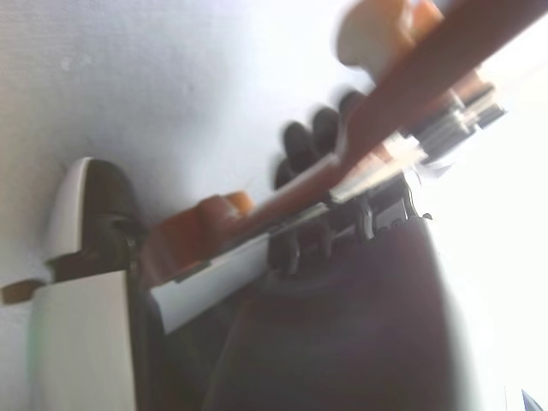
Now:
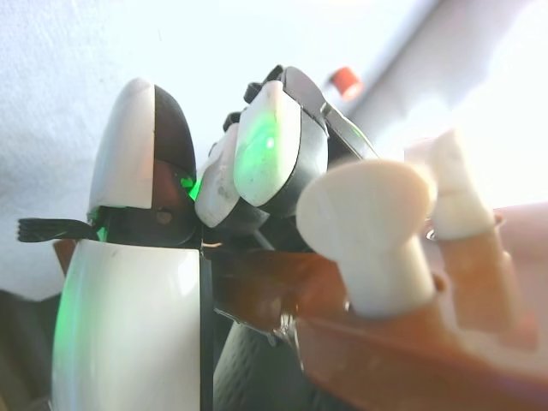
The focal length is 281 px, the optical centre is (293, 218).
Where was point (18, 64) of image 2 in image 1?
out of view
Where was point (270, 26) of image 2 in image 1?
[223, 130]
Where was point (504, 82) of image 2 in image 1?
[491, 145]
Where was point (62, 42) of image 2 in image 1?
out of view
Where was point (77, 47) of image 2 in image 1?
out of view
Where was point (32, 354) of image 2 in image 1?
out of view
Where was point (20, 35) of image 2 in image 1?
out of view
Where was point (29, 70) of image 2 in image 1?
out of view
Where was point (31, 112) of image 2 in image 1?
out of view
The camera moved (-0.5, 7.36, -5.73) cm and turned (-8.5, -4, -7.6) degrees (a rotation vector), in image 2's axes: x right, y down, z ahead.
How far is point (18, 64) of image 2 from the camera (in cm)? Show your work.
Match in image 1: out of view, so can't triangulate
Estimated depth ~ 17.4 cm
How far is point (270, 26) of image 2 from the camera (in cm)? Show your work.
Match in image 1: (223, 130)
Lens distortion: small
Without the rotation = (223, 130) rotated by (8.5, 4, 7.6) degrees = (255, 76)
Shift in y = 76 - 26 = 50 px
Pixels from centre = 76 - 218 = -142 px
Depth = (focal length * move down - pixels from centre * move ahead) / shift = (281 * 7.36 - (-142) * (-5.73)) / 50 = (2068.16 - 813.66) / 50 = 1254.5 / 50 = 25.1 cm
